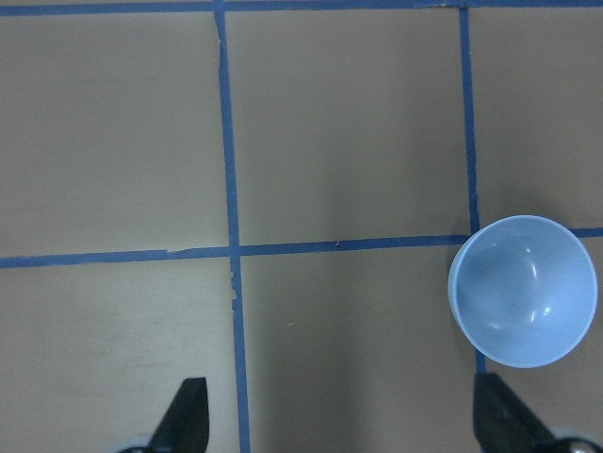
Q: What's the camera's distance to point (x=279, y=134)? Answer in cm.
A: That's 43 cm.
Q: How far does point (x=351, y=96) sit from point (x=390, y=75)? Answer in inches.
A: I get 2 in.
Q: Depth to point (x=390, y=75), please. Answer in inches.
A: Somewhere near 17 in.
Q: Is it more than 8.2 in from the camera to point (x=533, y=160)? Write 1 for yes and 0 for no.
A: 1
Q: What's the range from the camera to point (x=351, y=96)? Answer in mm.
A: Close to 433 mm.
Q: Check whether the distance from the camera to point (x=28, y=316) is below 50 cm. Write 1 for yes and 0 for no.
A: 1
